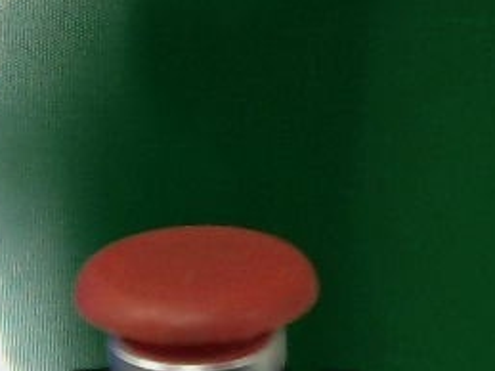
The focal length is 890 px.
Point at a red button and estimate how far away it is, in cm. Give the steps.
Location: (203, 293)
Edge pixels: (77, 293), (316, 293)
Size in pixels = 316 - 77 = 239 px
Real size ≈ 4.3 cm
Depth = focal length * real size / size in pixels = 890 * 4.3 / 239 = 16.0 cm
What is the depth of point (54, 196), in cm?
29.4
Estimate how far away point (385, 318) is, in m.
0.298
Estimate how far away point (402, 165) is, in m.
0.287
